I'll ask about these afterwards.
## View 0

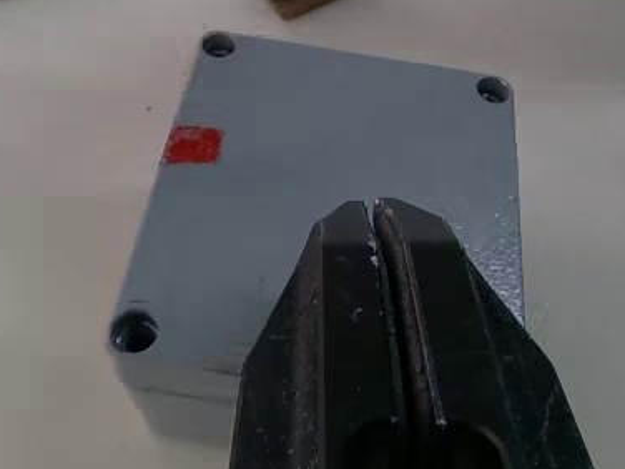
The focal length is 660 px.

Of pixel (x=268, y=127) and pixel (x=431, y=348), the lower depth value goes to pixel (x=431, y=348).
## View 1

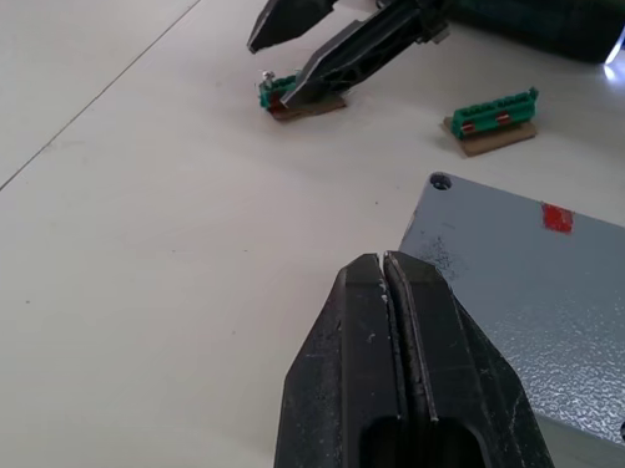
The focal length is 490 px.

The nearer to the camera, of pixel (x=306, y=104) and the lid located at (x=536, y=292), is the lid located at (x=536, y=292).
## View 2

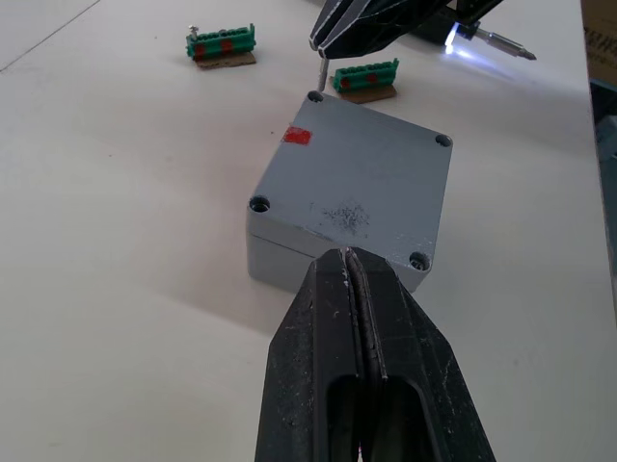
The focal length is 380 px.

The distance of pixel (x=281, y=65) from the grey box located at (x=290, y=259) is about 17.7 cm.
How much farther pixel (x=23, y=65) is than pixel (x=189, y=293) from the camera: 6.4 cm.
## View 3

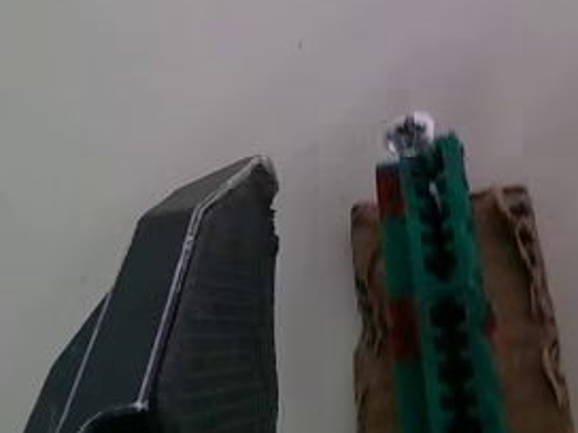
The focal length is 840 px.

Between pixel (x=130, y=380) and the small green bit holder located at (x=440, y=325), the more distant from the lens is the small green bit holder located at (x=440, y=325).
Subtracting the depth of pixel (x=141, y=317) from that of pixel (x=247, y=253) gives 2.7 cm.
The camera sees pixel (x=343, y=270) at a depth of 10.6 cm.
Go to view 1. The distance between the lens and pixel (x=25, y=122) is 26.6 cm.
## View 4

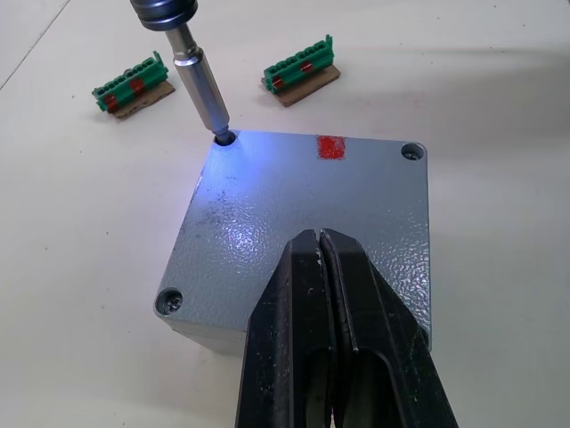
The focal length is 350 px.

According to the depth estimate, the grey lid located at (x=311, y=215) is 10.9 cm from the camera.
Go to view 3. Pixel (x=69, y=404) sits 6.7 cm from the camera.
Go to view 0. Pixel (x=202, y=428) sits 14.1 cm from the camera.
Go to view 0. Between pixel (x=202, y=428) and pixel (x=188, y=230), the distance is 4.5 cm.
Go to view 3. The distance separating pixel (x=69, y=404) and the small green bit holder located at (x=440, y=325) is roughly 4.5 cm.
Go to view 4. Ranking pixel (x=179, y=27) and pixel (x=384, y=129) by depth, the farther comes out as pixel (x=384, y=129).
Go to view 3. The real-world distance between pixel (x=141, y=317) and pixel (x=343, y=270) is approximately 4.0 cm.
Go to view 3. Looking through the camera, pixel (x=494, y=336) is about 9.7 cm away.
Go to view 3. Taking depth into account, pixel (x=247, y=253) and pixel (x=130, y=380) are 3.5 cm apart.
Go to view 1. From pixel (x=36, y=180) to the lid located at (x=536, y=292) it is 22.7 cm.
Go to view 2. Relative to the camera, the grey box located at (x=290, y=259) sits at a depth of 15.6 cm.
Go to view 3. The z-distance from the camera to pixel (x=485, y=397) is 9.1 cm.
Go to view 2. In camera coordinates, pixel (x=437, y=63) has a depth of 30.6 cm.
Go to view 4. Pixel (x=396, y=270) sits 9.8 cm from the camera.
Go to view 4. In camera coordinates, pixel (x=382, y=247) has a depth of 10.2 cm.
